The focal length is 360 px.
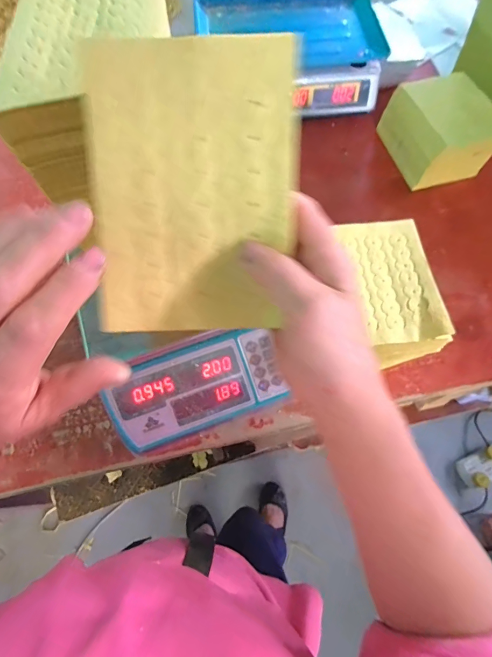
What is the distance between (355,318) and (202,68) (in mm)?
164

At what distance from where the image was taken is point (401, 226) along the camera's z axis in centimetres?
44.7

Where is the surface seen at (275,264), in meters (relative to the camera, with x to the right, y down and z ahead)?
(0.017, -0.036, 0.205)

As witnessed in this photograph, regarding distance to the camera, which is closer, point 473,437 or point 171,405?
point 171,405

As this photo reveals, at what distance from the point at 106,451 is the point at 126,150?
0.38 metres

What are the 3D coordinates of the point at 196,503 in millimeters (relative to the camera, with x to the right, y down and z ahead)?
(-173, 604, 1241)

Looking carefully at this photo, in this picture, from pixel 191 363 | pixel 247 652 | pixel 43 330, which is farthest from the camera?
pixel 191 363

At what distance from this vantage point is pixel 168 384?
1.408 feet

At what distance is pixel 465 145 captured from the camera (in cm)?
54.7

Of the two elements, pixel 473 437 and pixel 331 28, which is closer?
pixel 331 28

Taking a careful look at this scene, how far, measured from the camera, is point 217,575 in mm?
408

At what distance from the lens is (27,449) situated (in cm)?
47.0

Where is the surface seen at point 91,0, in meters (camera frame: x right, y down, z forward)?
(-0.123, -0.260, 0.283)

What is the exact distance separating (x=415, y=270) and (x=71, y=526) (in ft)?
4.30

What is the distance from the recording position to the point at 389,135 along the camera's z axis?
638 mm

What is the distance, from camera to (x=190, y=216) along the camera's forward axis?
22.0 cm

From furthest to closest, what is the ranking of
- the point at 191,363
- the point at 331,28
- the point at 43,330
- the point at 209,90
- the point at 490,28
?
the point at 331,28, the point at 490,28, the point at 191,363, the point at 209,90, the point at 43,330

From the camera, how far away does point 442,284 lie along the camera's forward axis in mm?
553

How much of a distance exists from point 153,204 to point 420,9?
1.04 m

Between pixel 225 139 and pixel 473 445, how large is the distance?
1.42 metres

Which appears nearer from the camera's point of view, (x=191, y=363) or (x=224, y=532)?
(x=191, y=363)

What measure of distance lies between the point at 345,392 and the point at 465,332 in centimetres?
40.9

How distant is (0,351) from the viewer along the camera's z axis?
15.9 cm
